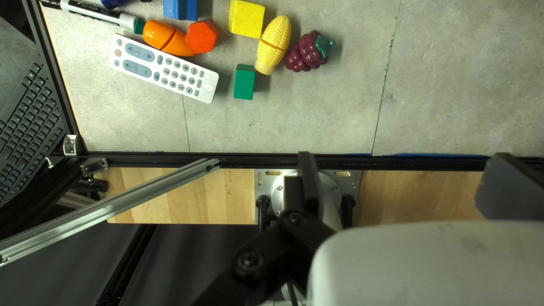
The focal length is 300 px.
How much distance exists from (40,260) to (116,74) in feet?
3.014

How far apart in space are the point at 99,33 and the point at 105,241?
0.905 metres

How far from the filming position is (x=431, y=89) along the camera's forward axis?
1.503 ft

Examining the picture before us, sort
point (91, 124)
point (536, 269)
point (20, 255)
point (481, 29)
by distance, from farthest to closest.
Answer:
point (91, 124)
point (481, 29)
point (20, 255)
point (536, 269)

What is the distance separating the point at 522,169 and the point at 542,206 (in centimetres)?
1.9

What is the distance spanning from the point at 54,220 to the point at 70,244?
35.74 inches

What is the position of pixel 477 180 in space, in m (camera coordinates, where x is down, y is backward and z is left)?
(0.048, -0.541, -0.369)

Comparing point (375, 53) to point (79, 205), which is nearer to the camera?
point (375, 53)

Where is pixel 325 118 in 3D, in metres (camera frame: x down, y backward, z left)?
(-0.055, -0.481, -0.087)

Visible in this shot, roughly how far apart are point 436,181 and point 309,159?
0.494 m

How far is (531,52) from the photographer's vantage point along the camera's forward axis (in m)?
0.432

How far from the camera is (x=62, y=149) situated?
50.3 centimetres

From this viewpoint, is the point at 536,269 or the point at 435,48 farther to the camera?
the point at 435,48

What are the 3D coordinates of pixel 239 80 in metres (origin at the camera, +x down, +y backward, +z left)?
(-0.100, -0.417, 0.044)

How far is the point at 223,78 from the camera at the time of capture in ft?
1.477

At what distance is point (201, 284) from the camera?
96.0 centimetres

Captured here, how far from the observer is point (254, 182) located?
1.763 feet

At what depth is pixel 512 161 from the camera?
0.132 m

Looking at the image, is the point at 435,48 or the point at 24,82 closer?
the point at 435,48

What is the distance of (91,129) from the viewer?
1.606 ft

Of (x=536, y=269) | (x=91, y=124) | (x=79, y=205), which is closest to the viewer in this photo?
(x=536, y=269)

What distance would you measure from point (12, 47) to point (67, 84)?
6.24 inches

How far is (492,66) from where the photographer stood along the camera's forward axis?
0.441m
